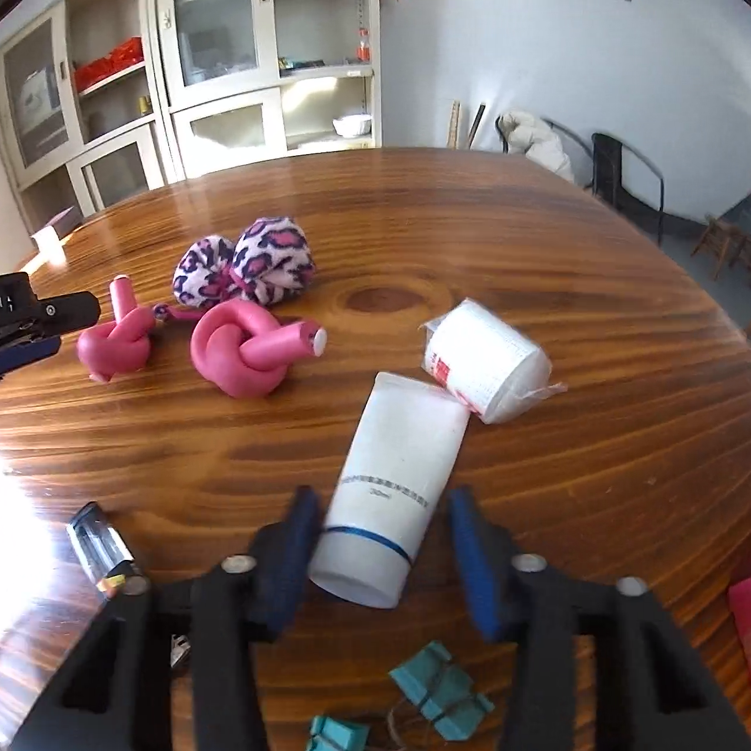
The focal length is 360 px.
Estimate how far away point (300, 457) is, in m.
0.145
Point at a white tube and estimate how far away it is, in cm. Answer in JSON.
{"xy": [396, 500], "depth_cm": 11.0}
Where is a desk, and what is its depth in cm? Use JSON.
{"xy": [596, 353], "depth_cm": 18.3}
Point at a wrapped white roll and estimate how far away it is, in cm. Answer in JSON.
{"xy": [484, 364], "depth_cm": 14.1}
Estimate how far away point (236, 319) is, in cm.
17.5
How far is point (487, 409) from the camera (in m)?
0.141
